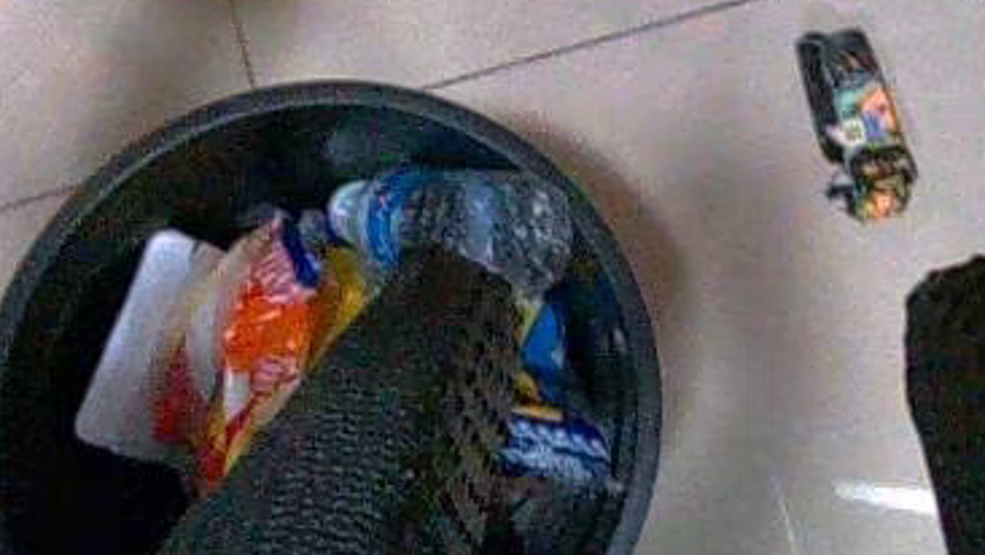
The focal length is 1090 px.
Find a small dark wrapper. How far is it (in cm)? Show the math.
Position in the image: (857, 125)
Edges: (837, 31), (879, 215)
Size in pixels = sqrt((879 - 837)^2 + (215 - 31)^2) = 189 px
True size: about 12.0 cm
Distance = focal length * true size / size in pixels = 1090 * 12.0 / 189 = 69.2 cm
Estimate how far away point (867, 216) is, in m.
0.665
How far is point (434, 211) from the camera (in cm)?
44.0
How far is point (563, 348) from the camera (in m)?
0.514
